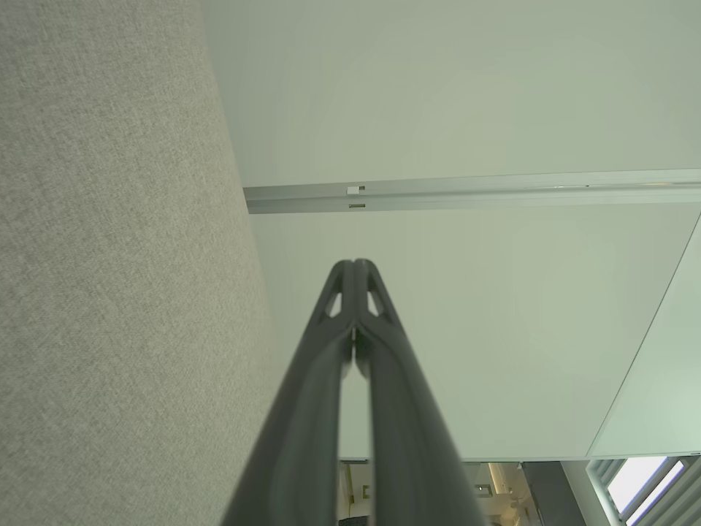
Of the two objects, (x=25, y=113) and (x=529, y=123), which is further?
(x=529, y=123)

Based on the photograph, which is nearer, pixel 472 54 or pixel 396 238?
pixel 472 54

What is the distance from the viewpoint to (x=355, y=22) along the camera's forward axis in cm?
56.8

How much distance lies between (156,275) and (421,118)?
55.8cm

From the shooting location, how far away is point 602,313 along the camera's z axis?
2.800 feet

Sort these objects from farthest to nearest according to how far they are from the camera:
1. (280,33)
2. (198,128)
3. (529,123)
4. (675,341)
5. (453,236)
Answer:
(675,341)
(453,236)
(529,123)
(280,33)
(198,128)

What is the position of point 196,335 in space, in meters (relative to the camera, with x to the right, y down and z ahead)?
(-0.122, 0.057, 0.279)

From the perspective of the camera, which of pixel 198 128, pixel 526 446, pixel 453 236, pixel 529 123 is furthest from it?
pixel 526 446

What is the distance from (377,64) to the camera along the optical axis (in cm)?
59.9

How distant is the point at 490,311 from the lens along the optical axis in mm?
875

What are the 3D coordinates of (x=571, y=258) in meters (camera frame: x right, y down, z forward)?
(0.488, -0.011, 0.785)

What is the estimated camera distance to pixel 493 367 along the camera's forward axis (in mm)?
969

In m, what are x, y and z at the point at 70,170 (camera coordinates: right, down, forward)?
(-0.135, -0.045, 0.163)

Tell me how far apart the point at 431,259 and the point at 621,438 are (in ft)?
2.920

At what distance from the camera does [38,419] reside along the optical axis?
5.88 inches

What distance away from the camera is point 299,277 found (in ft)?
2.812

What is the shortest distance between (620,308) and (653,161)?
35.8cm

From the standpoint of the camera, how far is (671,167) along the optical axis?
667mm

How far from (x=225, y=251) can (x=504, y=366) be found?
871 millimetres

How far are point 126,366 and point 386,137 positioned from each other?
583 mm

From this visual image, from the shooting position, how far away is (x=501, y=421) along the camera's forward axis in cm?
106.2

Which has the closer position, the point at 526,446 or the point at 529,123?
the point at 529,123

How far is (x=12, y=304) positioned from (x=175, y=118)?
169 millimetres
